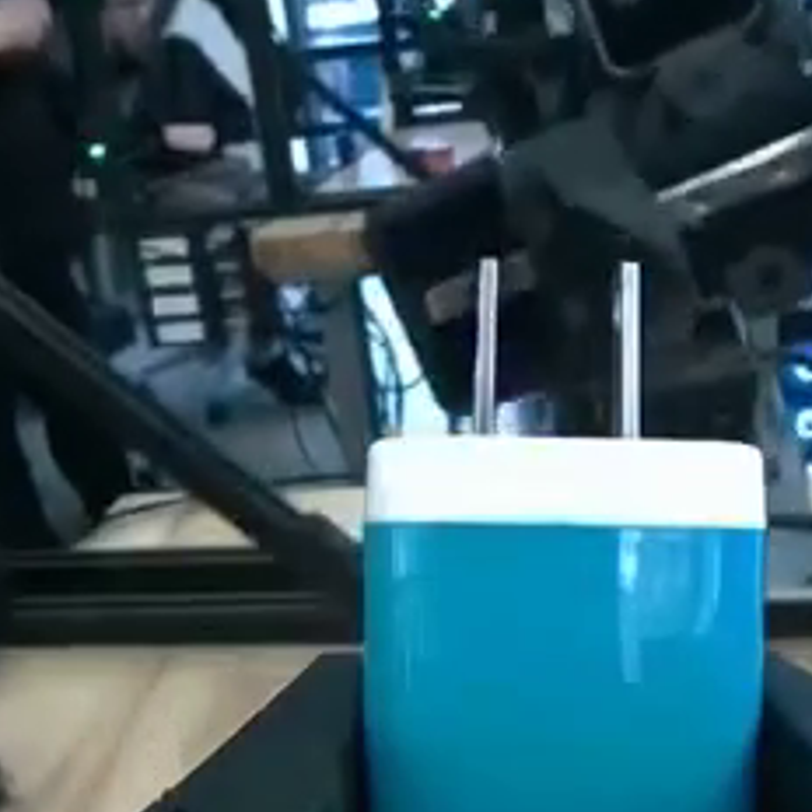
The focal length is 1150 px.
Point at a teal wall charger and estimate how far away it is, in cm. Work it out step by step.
Pixel: (565, 729)
Edge pixels: (365, 689), (761, 689)
Span in the image = 761 − 365 = 396 px
True span ≈ 3.1 cm
Distance from the camera = focal length × true span ÷ span in the image = 1150 × 3.1 ÷ 396 = 9.0 cm
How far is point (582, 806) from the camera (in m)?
0.088
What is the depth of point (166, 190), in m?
1.706
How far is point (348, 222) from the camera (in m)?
1.564
